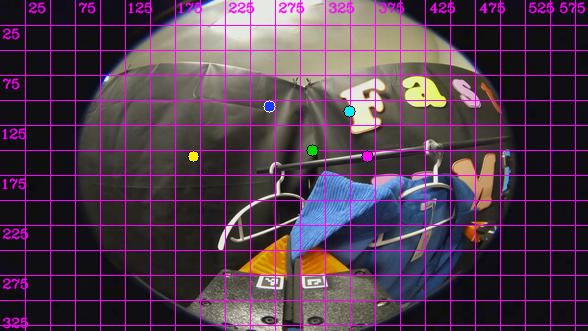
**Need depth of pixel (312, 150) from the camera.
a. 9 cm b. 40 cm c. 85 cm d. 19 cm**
c. 85 cm

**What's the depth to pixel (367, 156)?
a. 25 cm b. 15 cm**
a. 25 cm

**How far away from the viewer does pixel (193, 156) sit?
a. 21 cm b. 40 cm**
b. 40 cm

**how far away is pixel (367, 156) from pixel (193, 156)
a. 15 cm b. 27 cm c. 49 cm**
c. 49 cm

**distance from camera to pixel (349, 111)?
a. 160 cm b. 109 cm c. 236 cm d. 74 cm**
d. 74 cm

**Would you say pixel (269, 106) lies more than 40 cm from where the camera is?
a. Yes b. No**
a. Yes

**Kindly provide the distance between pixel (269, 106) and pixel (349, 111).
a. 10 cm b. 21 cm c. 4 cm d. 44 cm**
d. 44 cm

